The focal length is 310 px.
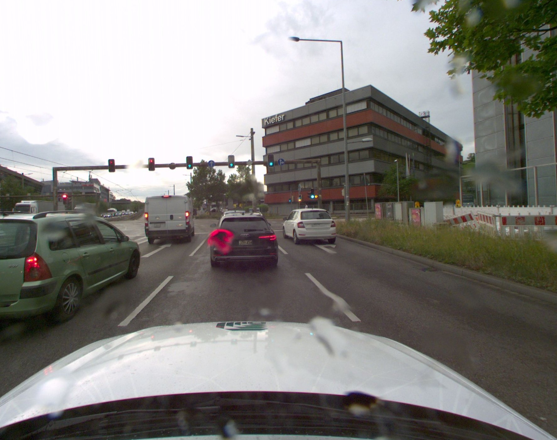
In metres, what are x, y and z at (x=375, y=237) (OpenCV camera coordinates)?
(3.58, 0.64, 12.41)

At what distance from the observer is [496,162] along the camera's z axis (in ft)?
79.2

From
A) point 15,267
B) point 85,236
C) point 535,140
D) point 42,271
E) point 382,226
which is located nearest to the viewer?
point 15,267

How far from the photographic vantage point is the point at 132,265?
6.62 m

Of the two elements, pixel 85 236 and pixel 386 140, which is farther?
pixel 386 140

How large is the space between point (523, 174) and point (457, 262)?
68.4 feet

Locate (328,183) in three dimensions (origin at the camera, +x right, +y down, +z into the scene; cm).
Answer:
(834, -649, 5600)

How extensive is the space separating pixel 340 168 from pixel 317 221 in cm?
4301

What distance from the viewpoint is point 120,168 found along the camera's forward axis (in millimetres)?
23382

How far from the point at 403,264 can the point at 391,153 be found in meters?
52.8

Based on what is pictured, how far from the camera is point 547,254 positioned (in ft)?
23.3

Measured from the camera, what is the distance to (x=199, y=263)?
323 inches

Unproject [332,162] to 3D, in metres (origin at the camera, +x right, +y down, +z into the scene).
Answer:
(8.91, -10.08, 55.01)

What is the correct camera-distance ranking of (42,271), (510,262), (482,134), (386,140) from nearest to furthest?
(42,271), (510,262), (482,134), (386,140)

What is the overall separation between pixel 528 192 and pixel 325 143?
114 feet

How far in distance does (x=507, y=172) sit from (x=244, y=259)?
76.4 feet

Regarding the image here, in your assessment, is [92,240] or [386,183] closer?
[92,240]

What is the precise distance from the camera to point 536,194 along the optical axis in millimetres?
19087

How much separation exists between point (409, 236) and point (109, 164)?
2217cm

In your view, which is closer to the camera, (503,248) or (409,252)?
(503,248)

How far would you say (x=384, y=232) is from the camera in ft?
40.8

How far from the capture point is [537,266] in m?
6.55

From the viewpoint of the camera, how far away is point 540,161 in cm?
2126
